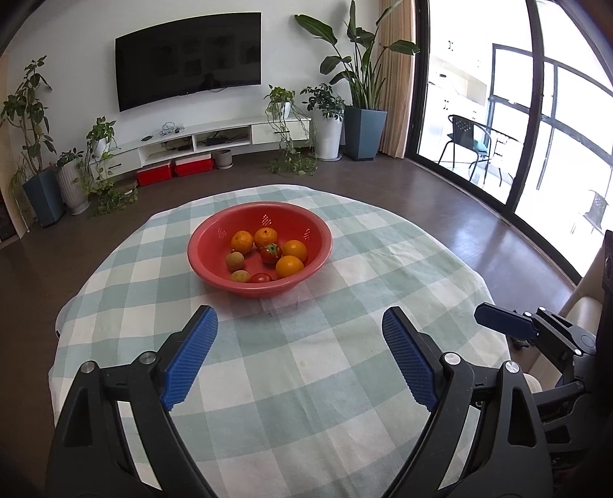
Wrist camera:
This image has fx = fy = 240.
(1) Work out whether point <395, 335> or point <408, 139> is the more distant one. Use a full sentence.
Solution: Of point <395, 335> and point <408, 139>, the more distant from the viewpoint is point <408, 139>.
(2) Give me the depth of point <398, 353>. No need to be exact. Use a full sentence.
Solution: The estimated depth of point <398, 353> from the camera is 9 cm.
(3) How far away does point <267, 342> sit from the point where this was shot? No need to be exact. Use a full sentence.
Solution: Looking through the camera, point <267, 342> is about 25 cm away.
(4) Identify whichever of point <343, 98> and point <402, 418> lies farther from the camera. Use a full sentence.
Solution: Between point <343, 98> and point <402, 418>, the greater distance from the camera belongs to point <343, 98>.
(5) For this image, is point <248, 143> less than 110 cm away from the camera?
Solution: no
(6) how far is point <395, 335> from point <343, 98> in real life
No need to be exact. Use a full sentence.
Solution: The actual distance between point <343, 98> and point <395, 335> is close to 260 cm.
